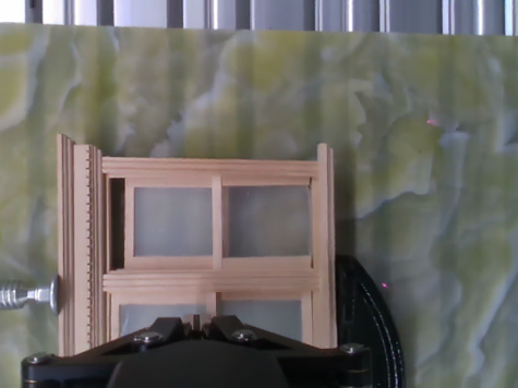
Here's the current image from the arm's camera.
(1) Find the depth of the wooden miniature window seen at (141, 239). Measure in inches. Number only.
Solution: 10.6
